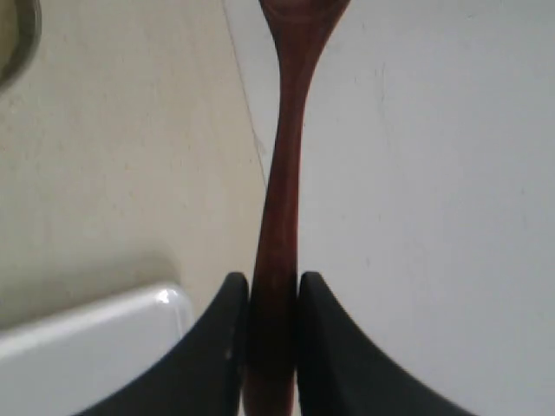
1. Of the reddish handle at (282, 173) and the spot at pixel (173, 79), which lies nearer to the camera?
The reddish handle at (282, 173)
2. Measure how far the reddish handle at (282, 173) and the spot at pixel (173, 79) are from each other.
Approximately 30.7 cm
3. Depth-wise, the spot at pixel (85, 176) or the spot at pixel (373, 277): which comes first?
The spot at pixel (85, 176)
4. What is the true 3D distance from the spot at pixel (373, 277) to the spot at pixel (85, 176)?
Approximately 26.5 cm
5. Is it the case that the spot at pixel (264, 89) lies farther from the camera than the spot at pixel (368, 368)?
Yes
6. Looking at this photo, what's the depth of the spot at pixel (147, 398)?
Approximately 6.2 cm
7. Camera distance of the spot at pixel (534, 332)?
Approximately 32.0 cm
